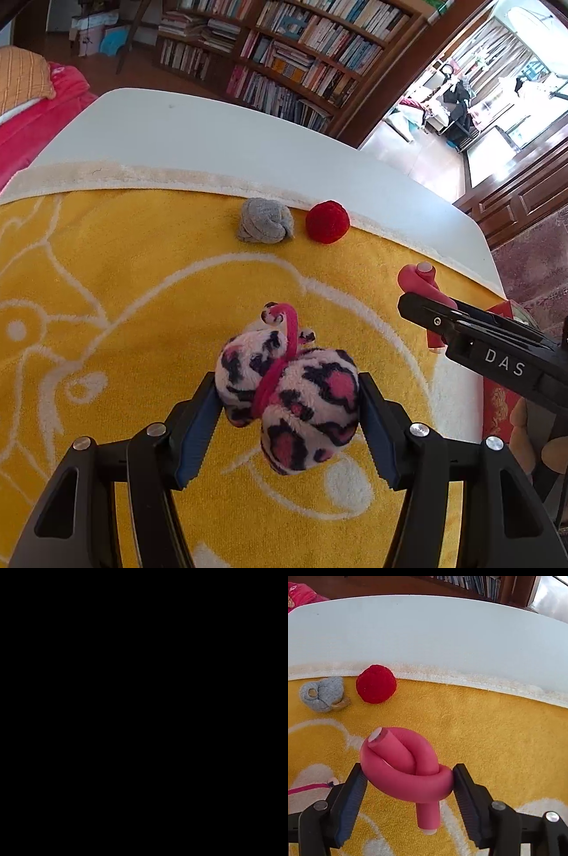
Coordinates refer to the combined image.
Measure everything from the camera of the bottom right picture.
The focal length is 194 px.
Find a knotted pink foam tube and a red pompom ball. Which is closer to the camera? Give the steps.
Knotted pink foam tube: at (406, 771), depth ~ 11.1 cm
Red pompom ball: at (375, 684), depth ~ 19.0 cm
Depths: 11.1 < 19.0
Closer: knotted pink foam tube
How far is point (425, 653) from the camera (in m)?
0.240
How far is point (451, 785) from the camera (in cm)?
10.6
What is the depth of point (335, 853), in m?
0.149
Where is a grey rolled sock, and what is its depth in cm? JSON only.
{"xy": [323, 693], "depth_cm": 18.9}
